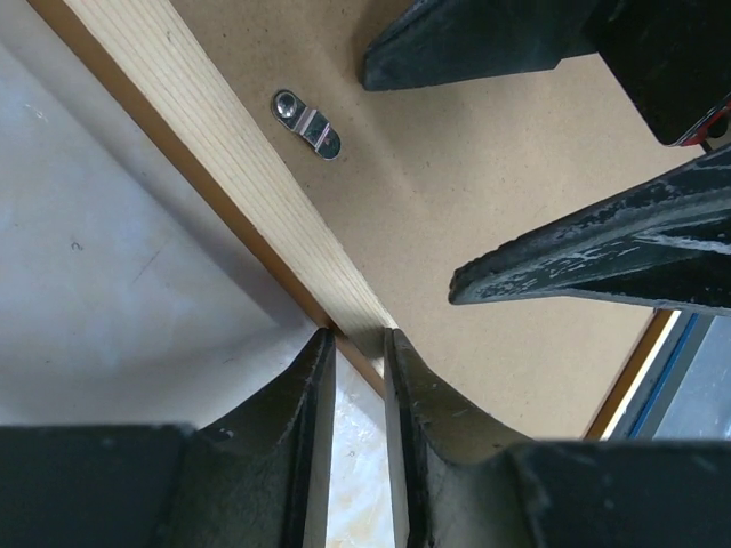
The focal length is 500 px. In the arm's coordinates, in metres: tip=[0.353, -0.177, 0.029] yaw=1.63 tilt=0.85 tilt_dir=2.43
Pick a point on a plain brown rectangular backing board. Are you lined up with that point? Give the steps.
Plain brown rectangular backing board: pixel (473, 159)
Spot straight below the gripper: (358, 338)
Gap right in the image ≈ 0.054 m
Gap up in the image ≈ 0.051 m
Image right, in the arm's axes = (cos(yaw), sin(yaw)) = (cos(1.63), sin(1.63)) = (-0.059, 0.998)
Image up, in the arm's axes = (-sin(yaw), cos(yaw)) = (-0.998, -0.059)
Move = gap right × image right + gap up × image up = 0.054 × (-0.059, 0.998) + 0.051 × (-0.998, -0.059) = (-0.054, 0.051) m
New position = tip + move = (0.353, -0.177) + (-0.054, 0.051) = (0.299, -0.126) m
Length of the move = √((-0.054)² + 0.051²) = 0.074 m
Lined up (within 0.02 m)? 0.074 ≥ 0.02, so no
